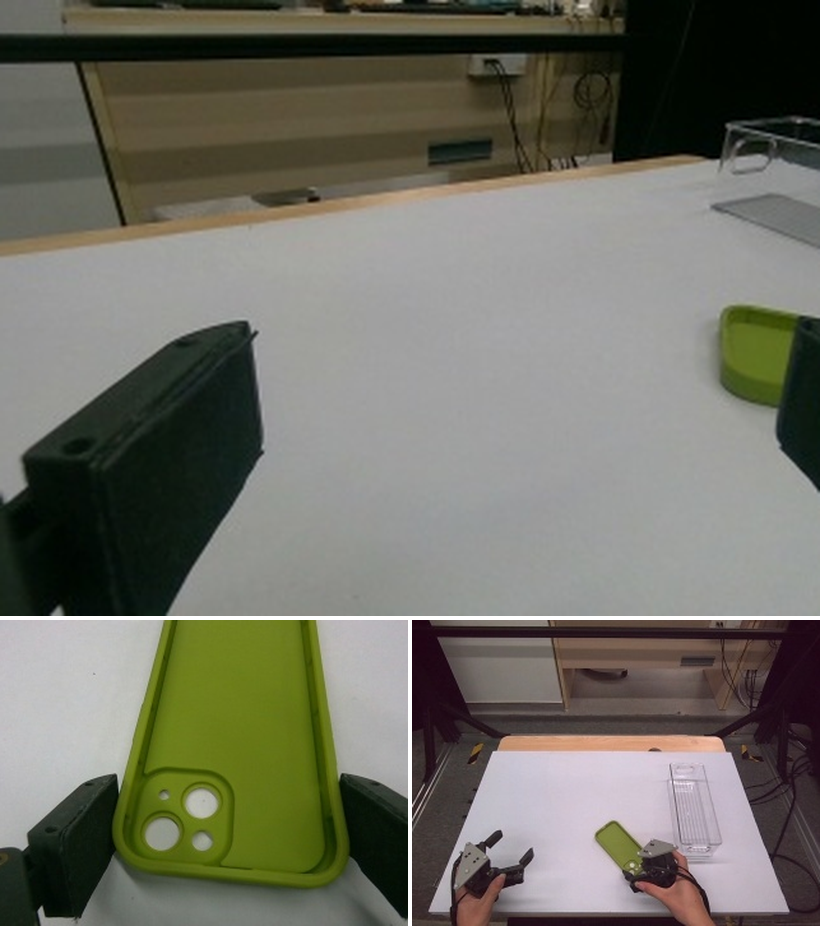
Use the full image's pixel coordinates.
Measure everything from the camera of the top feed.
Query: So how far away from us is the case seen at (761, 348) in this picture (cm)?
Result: 27.4 centimetres.
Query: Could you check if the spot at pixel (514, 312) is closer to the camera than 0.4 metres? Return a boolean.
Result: True
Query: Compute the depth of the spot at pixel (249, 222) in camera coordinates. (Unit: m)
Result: 0.521 metres.
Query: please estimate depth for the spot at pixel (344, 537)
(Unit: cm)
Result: 18.8 centimetres.
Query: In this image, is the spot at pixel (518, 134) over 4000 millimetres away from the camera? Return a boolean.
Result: False
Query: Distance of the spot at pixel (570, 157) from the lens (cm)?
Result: 181.6 centimetres.
